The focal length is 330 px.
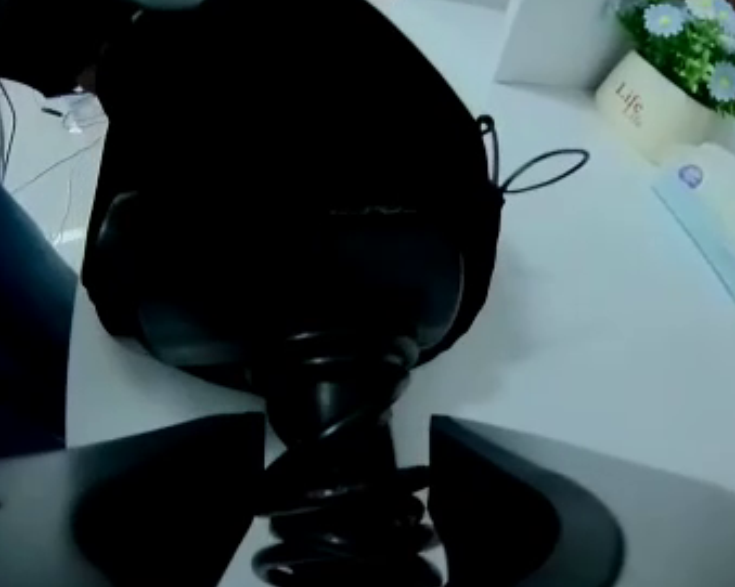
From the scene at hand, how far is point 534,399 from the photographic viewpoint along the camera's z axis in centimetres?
16.0

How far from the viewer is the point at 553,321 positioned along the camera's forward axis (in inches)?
7.09

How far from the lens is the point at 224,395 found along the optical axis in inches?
5.45

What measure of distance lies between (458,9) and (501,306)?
482 mm

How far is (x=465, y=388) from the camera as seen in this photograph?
0.521 feet

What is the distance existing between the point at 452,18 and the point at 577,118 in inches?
9.62

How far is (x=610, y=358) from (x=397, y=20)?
17.46 inches

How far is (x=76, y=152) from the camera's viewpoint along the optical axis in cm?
111.7

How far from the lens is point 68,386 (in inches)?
4.93

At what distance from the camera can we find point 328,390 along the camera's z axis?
84 mm

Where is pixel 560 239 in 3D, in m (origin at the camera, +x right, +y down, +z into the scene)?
(0.134, -0.035, 0.207)

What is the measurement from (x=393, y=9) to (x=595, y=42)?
0.271m

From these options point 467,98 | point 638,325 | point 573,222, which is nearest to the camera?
point 638,325

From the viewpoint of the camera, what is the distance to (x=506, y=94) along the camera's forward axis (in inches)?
11.11

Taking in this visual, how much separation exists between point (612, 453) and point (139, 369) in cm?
24.6

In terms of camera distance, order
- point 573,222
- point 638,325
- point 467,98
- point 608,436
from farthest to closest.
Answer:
point 467,98, point 573,222, point 638,325, point 608,436

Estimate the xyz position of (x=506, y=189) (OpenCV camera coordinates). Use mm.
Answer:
(103, -75, 223)

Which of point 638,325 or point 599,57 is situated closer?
point 638,325

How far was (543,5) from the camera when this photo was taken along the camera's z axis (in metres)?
0.218

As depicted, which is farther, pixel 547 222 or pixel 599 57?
pixel 599 57

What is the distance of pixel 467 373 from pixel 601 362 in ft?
0.286

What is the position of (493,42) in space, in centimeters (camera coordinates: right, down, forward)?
(16.8, -31.9, 33.7)

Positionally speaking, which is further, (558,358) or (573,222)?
(573,222)
